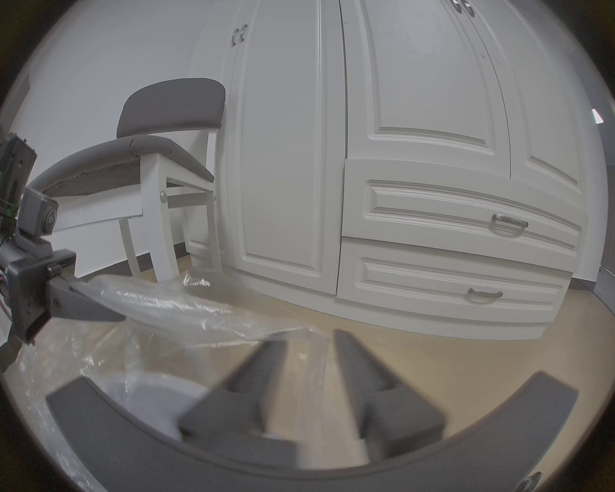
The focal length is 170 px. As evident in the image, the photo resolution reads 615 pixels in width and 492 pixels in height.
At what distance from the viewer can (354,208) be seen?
14.44 inches

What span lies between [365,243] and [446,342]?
38.1cm

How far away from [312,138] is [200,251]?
669mm

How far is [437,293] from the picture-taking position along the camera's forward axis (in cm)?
34.1

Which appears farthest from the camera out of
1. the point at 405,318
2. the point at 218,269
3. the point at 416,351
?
the point at 218,269

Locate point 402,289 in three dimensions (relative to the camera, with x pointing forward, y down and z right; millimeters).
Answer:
(379, 109, 241)

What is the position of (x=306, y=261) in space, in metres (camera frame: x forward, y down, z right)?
(0.473, 0.044, -0.002)

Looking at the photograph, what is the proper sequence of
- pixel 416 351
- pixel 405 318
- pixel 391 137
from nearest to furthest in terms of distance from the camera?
pixel 391 137 → pixel 416 351 → pixel 405 318

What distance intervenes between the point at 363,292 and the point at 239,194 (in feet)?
1.588

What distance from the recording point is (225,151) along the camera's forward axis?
489mm

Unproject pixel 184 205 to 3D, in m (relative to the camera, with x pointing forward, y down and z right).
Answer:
(0.434, -0.126, -0.381)

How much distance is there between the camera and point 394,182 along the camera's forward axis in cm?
31.6

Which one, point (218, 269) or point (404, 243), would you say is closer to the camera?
point (404, 243)

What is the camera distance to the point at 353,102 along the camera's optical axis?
305 mm

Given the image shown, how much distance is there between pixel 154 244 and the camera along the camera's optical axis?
0.516 feet

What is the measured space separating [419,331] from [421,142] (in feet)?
1.592

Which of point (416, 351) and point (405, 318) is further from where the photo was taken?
point (405, 318)

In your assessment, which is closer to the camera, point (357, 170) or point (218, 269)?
point (357, 170)

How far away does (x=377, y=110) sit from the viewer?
0.292 metres

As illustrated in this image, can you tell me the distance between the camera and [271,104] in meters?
0.381

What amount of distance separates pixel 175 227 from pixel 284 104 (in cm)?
95.0

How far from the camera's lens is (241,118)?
16.96 inches

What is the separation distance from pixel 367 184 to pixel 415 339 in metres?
0.433
